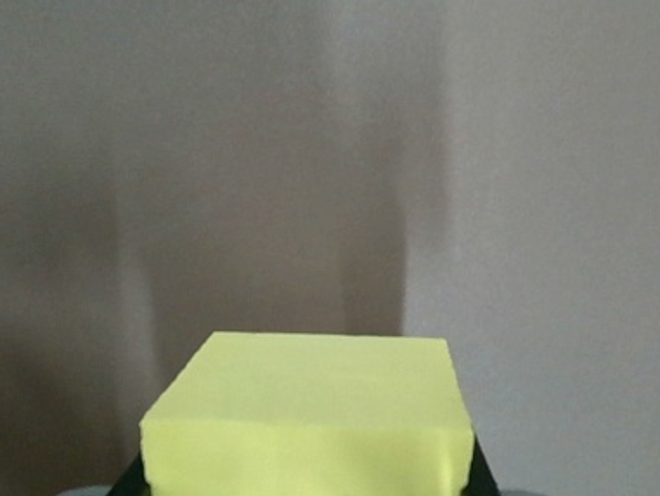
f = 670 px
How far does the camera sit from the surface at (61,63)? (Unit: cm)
About 19.0 centimetres from the camera.
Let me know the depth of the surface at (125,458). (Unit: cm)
It's roughly 21.9 centimetres from the lens.
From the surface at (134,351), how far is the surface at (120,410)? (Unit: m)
I get 0.020 metres.
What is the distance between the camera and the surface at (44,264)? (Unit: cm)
I'd say 20.4 centimetres.
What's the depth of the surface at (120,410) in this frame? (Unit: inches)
Estimated at 8.5 inches.
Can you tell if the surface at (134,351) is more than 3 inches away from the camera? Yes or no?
yes
